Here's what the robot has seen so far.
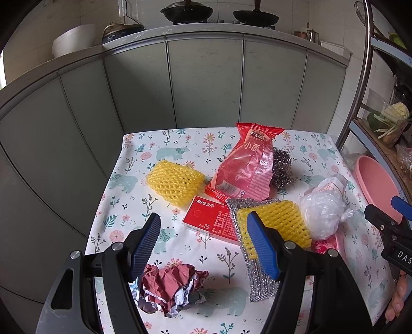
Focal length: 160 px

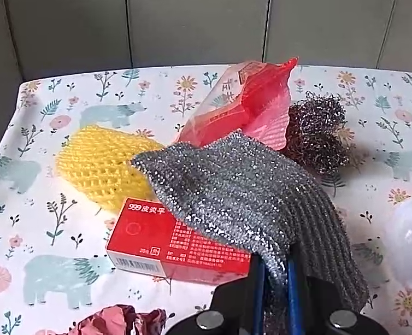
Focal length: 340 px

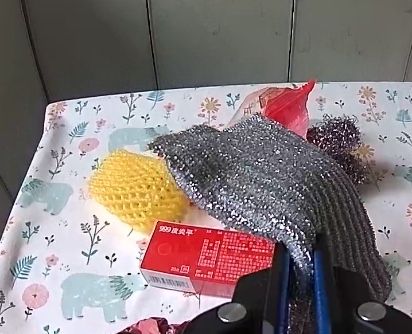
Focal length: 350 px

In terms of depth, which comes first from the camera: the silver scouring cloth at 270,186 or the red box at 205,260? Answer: silver scouring cloth
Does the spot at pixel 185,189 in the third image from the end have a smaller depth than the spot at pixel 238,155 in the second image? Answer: no
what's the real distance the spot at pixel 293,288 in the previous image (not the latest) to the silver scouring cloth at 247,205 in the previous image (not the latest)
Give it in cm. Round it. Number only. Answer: 4
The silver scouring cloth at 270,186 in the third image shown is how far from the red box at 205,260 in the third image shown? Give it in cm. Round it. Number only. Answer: 10
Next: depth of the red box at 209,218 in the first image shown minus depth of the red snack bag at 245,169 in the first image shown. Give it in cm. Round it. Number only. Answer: -5
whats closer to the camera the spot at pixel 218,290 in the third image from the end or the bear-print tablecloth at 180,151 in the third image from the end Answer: spot at pixel 218,290 in the third image from the end
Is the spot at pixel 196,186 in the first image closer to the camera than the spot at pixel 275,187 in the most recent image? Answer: no
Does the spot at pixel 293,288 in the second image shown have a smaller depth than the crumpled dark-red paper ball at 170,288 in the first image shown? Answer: yes
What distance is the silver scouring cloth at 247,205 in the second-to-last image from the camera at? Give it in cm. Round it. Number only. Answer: 13
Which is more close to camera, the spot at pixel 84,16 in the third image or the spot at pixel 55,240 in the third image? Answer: spot at pixel 55,240 in the third image
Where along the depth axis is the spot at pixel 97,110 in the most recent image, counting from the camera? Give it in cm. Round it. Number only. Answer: 38
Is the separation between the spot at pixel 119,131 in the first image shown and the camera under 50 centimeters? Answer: no
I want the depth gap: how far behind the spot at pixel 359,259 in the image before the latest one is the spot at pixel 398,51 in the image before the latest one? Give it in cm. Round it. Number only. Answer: 75
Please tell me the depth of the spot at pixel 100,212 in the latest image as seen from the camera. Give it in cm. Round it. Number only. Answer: 28
